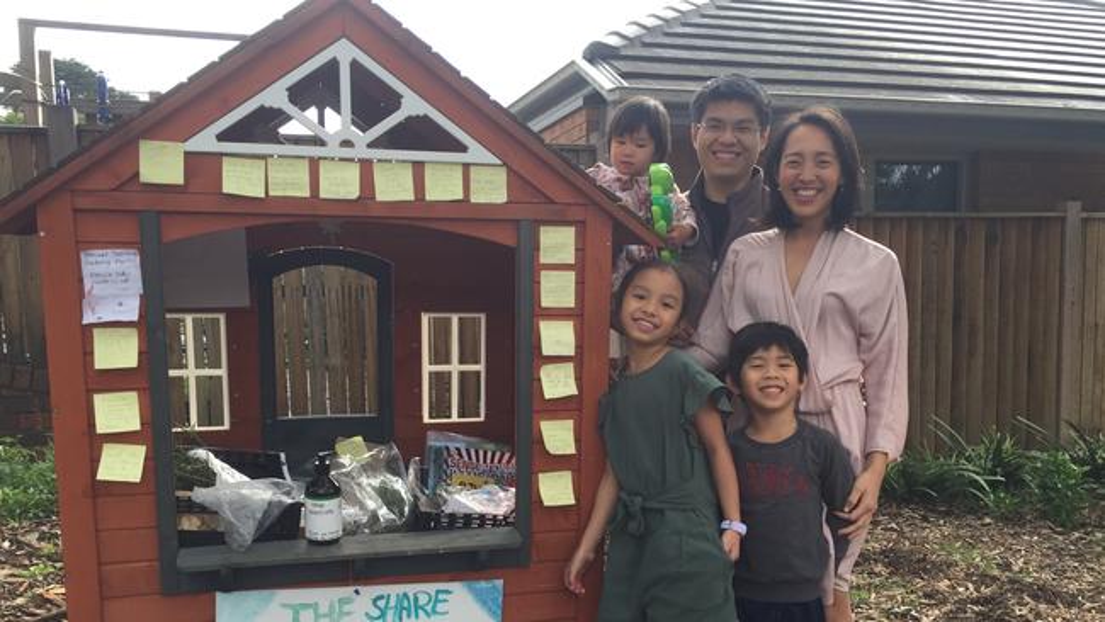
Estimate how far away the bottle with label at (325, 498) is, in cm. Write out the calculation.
Edges: (322, 451), (322, 544)
Actual size ≈ 27.4 cm
Size in pixels = 544 − 451 = 93 px
Focal length ≈ 750 px
Depth = focal length × actual size ÷ size in pixels = 750 × 27.4 ÷ 93 = 221.0 cm
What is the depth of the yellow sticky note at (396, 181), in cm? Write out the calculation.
Edges: (373, 181), (413, 181)
Actual size ≈ 11.3 cm
Size in pixels = 413 − 373 = 40 px
Depth = focal length × actual size ÷ size in pixels = 750 × 11.3 ÷ 40 = 211.9 cm
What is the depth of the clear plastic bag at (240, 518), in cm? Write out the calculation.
Edges: (190, 497), (301, 497)
Actual size ≈ 32.8 cm
Size in pixels = 301 − 190 = 111 px
Depth = focal length × actual size ÷ size in pixels = 750 × 32.8 ÷ 111 = 221.6 cm
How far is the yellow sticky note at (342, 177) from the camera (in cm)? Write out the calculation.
Edges: (319, 179), (360, 179)
Actual size ≈ 11.4 cm
Size in pixels = 360 − 319 = 41 px
Depth = focal length × actual size ÷ size in pixels = 750 × 11.4 ÷ 41 = 208.5 cm
